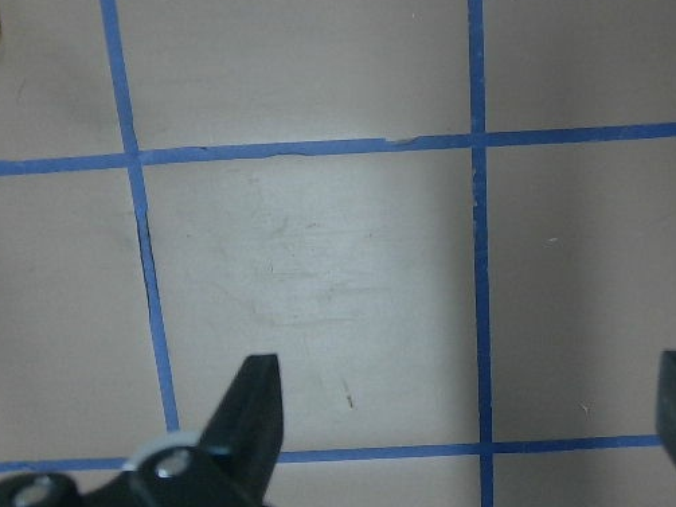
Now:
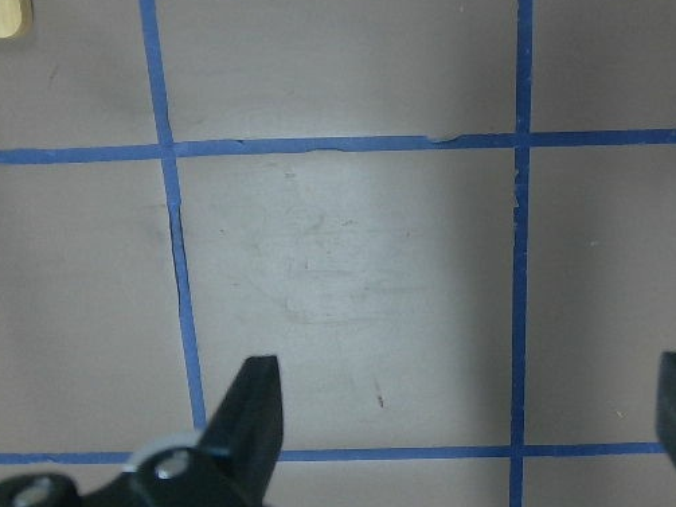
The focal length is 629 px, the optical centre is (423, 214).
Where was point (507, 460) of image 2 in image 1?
[476, 458]
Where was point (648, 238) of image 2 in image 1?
[605, 233]
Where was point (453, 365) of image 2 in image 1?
[420, 363]
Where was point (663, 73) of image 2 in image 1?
[612, 71]
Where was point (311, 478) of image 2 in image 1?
[284, 480]
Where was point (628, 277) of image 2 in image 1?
[588, 272]
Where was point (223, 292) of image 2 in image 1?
[192, 297]
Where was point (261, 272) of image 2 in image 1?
[228, 276]
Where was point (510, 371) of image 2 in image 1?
[476, 369]
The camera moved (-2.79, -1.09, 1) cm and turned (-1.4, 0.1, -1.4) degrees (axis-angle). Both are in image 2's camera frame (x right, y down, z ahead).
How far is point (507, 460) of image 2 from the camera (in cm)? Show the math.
Same point in image 1: (476, 458)
Lens distortion: small
With the camera's turn undone = (476, 458) rotated by (1.4, -0.1, 1.4) degrees = (469, 442)
Disparity in x = 469 - 507 = -38 px
Pixels from centre = 469 - 423 = 46 px
Depth = (focal length × move right - pixels from centre × move ahead) / disparity = (629 × (-2.79) - 46 × 1) / (-38) = (-1754.91 - 46) / (-38) = -1800.91 / (-38) = 47.4 cm
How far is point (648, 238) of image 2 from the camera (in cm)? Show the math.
Same point in image 1: (605, 233)
Lens distortion: small
With the camera's turn undone = (605, 233) rotated by (1.4, -0.1, 1.4) degrees = (603, 222)
Disparity in x = 603 - 648 = -45 px
Pixels from centre = 603 - 423 = 180 px
Depth = (focal length × move right - pixels from centre × move ahead) / disparity = (629 × (-2.79) - 180 × 1) / (-45) = (-1754.91 - 180) / (-45) = -1934.91 / (-45) = 43.0 cm
